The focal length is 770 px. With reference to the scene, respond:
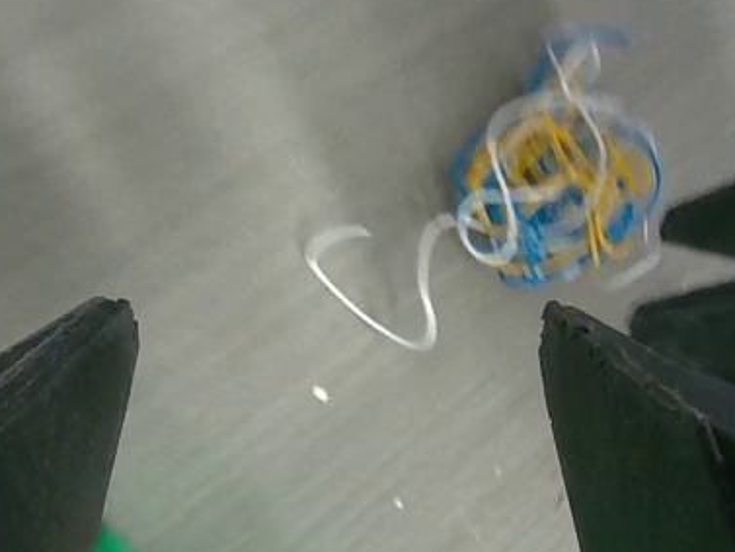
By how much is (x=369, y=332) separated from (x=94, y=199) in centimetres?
11.1

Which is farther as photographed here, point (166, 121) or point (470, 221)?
point (470, 221)

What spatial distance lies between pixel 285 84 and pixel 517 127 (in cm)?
9.0

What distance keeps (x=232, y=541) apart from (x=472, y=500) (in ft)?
0.349

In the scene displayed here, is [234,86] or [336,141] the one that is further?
[336,141]

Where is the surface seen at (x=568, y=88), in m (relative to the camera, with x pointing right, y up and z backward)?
(0.081, 0.075, -0.305)

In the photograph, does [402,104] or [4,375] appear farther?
[402,104]

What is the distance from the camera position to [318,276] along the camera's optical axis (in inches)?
10.78

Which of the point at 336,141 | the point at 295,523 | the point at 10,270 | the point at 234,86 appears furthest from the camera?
the point at 295,523

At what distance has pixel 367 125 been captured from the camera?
0.272 m

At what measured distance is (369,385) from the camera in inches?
11.57

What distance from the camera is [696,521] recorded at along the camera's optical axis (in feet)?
0.285

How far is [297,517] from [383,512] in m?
0.038

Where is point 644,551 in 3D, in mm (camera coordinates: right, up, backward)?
(36, -35, -102)

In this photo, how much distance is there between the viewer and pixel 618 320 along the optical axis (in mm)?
355

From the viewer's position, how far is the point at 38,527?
0.342 feet

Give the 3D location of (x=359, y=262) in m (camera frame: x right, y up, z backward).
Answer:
(-0.003, 0.005, -0.281)

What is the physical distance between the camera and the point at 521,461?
1.116ft

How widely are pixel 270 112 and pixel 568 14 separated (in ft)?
0.446

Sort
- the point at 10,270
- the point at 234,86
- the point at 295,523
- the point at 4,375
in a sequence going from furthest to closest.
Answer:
1. the point at 295,523
2. the point at 234,86
3. the point at 10,270
4. the point at 4,375

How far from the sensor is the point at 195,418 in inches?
10.32

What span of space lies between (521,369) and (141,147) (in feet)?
0.603

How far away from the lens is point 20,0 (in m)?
0.210
